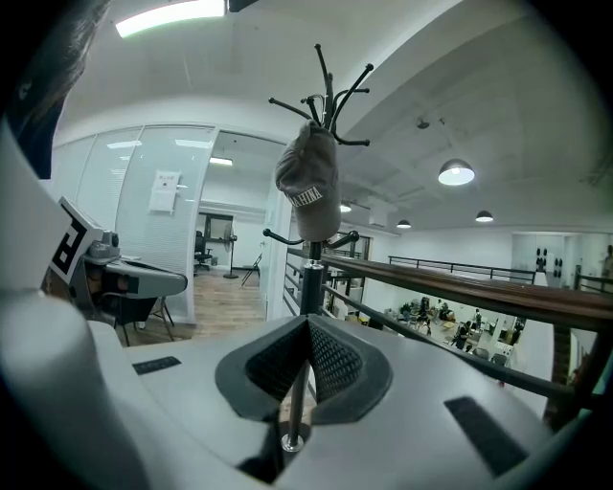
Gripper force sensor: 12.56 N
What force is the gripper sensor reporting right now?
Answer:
12.56 N
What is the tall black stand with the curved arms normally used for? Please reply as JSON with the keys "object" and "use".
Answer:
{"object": "coat rack", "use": "hanging coats, hats and bags"}
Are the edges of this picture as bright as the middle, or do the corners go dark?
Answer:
The corners go dark
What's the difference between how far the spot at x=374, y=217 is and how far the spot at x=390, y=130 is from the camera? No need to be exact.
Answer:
Just about 8 ft.
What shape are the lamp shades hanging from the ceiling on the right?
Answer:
They are dome-shaped, like upside-down bowls.
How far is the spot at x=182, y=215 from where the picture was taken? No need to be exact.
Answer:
Depth: 4 ft.
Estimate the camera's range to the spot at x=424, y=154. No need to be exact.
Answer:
Depth: 7 ft.
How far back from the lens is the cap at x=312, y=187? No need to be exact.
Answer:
I'd estimate 1 ft.
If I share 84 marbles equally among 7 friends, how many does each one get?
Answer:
Each friend gets 12 marbles.
